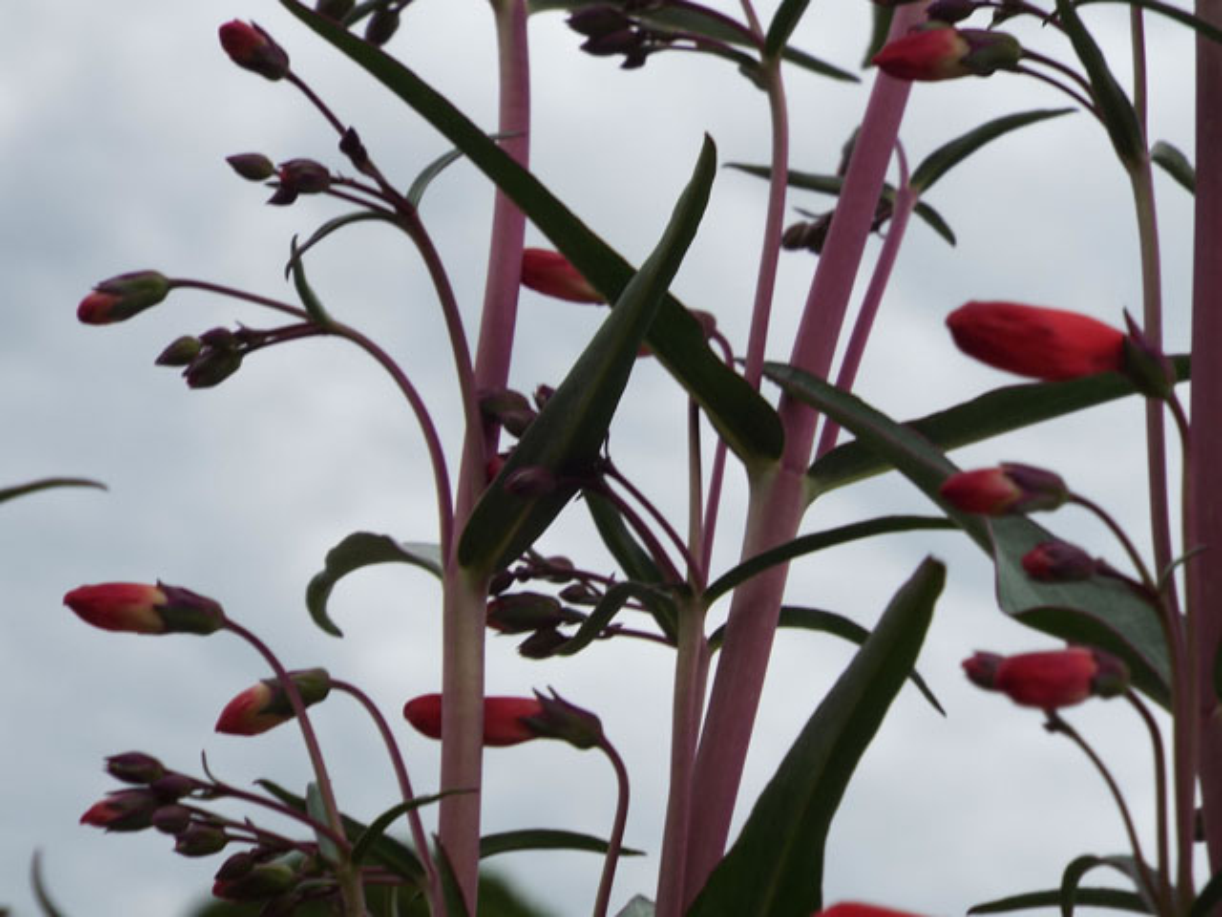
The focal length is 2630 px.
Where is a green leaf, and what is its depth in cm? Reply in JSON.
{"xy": [581, 400], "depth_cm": 22.6}
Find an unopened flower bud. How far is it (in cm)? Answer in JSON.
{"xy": [146, 608], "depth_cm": 24.3}
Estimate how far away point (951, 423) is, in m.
0.24
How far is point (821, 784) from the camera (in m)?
0.20
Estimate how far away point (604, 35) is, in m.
0.26
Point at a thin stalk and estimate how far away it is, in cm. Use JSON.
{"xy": [873, 297], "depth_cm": 26.2}
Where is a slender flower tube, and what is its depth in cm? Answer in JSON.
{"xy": [1037, 341], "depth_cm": 19.9}
